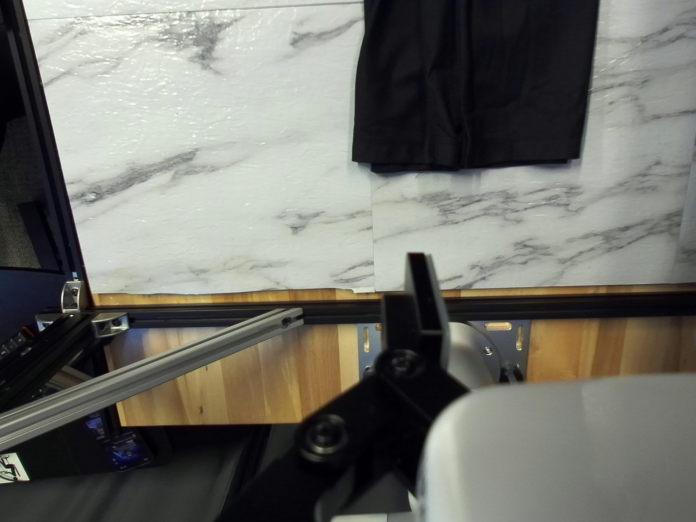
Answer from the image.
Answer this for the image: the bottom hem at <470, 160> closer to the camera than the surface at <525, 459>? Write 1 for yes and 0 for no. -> 0
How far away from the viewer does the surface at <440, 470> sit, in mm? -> approx. 70 mm
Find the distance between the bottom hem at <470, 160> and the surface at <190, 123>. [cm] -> approx. 26.9 cm
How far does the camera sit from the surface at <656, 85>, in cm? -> approx. 46.1 cm
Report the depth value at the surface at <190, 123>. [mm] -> approx. 493 mm
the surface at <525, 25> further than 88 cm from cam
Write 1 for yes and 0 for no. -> 0
